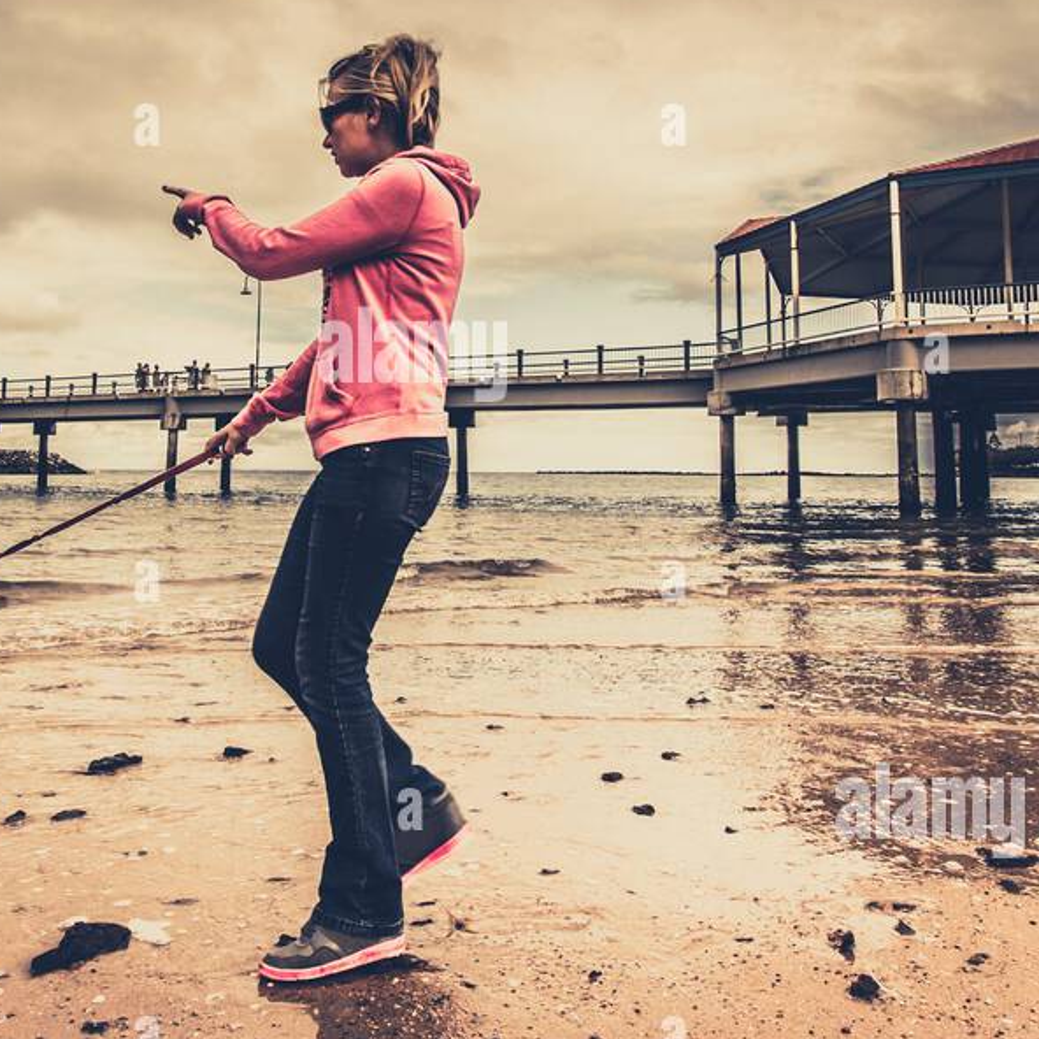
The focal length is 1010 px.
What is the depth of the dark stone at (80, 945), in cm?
227.5
